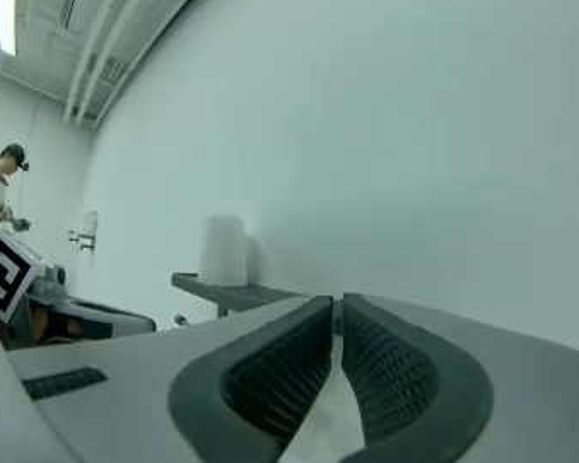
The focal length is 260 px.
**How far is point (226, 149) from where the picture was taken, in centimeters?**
That's 55.9 cm.

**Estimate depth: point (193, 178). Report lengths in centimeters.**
Approximately 64.9 cm.

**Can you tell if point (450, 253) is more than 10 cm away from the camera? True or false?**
True.

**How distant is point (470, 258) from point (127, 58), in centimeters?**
Straight line: 283.2 cm.

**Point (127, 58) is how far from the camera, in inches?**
About 74.5 in.

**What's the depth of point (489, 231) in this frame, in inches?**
I'd estimate 8.3 in.

